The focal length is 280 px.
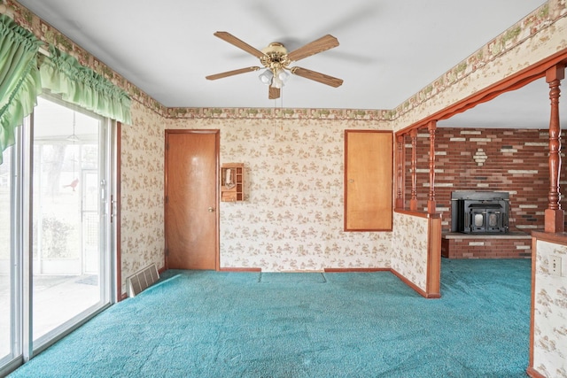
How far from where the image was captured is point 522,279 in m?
3.64

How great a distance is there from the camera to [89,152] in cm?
267

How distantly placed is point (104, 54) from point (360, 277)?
375 centimetres

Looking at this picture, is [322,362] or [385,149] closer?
[322,362]

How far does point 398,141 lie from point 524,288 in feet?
7.70

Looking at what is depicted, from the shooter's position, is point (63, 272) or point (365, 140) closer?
point (63, 272)

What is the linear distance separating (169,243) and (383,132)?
3501 millimetres

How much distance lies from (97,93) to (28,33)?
731 mm

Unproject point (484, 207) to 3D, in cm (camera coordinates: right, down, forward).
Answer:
(344, 32, 480)

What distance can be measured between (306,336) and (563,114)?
4783 mm

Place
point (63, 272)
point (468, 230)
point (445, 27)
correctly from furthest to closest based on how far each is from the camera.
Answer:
point (468, 230) → point (63, 272) → point (445, 27)

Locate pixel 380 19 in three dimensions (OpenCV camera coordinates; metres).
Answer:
(0.67, -1.17, 1.93)

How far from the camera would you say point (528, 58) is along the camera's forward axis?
1876 mm

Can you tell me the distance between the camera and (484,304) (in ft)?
9.55

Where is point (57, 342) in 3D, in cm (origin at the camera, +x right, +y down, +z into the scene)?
(-178, 120, 220)

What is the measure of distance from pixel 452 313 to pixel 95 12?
12.6 ft

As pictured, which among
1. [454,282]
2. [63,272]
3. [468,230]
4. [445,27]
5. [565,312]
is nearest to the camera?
[565,312]

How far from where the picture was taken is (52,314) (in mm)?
2396

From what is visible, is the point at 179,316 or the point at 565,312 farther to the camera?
the point at 179,316

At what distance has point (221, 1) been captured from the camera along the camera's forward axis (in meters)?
1.76

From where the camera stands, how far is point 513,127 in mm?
4836

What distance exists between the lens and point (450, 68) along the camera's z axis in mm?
2707

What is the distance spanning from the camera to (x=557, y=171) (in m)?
1.78
